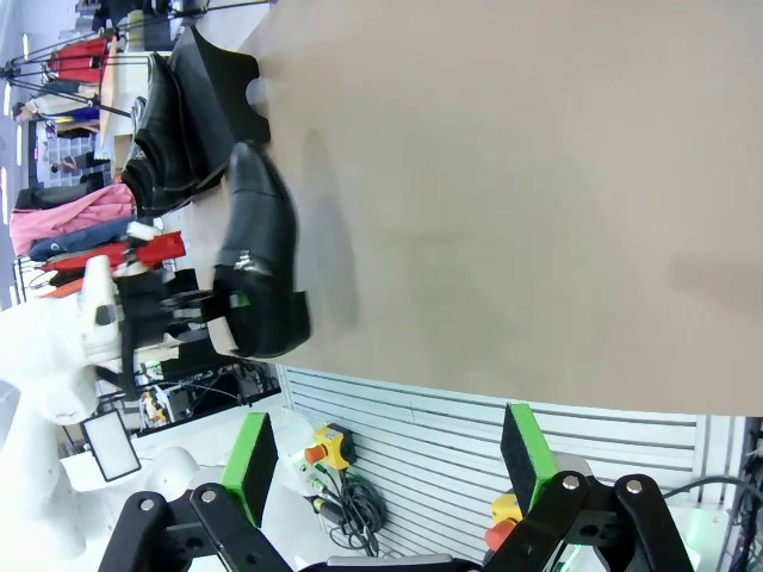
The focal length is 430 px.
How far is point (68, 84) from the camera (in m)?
2.853
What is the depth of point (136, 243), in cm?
45.0
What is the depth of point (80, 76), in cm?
283.9
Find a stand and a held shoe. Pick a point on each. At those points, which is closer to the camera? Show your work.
Stand: pixel (227, 72), depth ~ 59.2 cm
Held shoe: pixel (256, 263), depth ~ 48.4 cm
Depths: 48.4 < 59.2
Closer to the camera: held shoe
